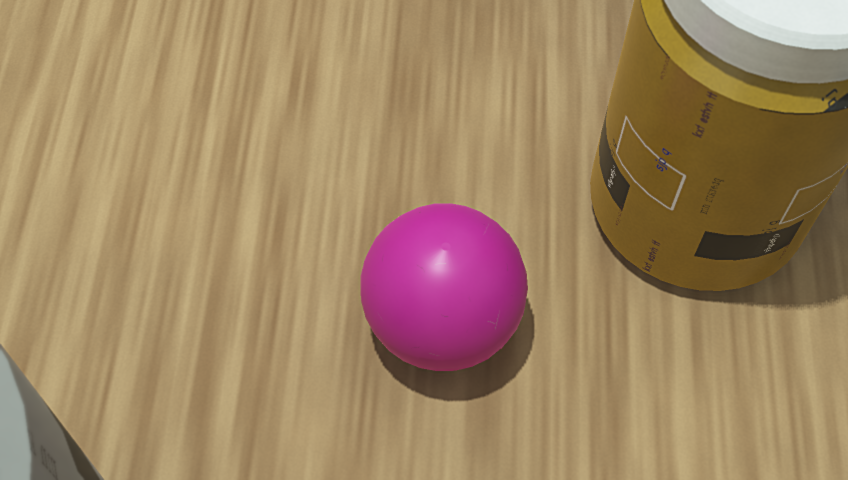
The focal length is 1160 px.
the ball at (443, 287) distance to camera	27.5 cm
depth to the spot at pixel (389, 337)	28.5 cm
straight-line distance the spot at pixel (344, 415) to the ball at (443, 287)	5.1 cm
